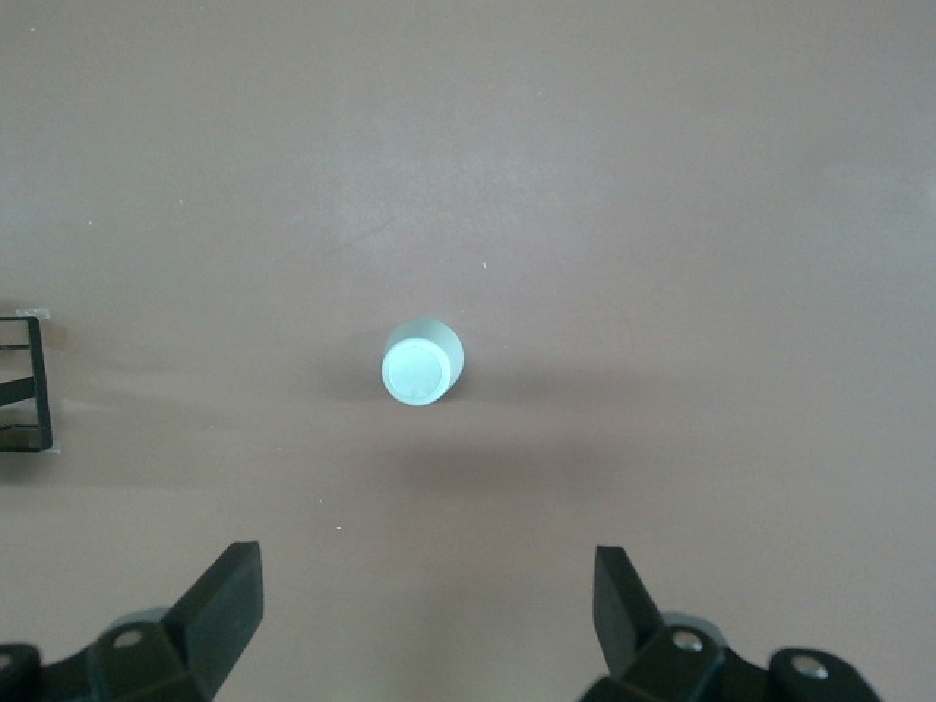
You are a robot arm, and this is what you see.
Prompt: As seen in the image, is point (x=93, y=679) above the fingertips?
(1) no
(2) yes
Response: 1

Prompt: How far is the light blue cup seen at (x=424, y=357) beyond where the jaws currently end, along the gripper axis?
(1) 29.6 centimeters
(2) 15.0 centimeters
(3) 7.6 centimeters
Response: 1

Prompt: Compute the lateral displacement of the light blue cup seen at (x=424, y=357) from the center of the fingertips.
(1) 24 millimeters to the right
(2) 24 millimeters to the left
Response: 2

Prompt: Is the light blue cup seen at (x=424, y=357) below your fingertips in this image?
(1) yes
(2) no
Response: 2

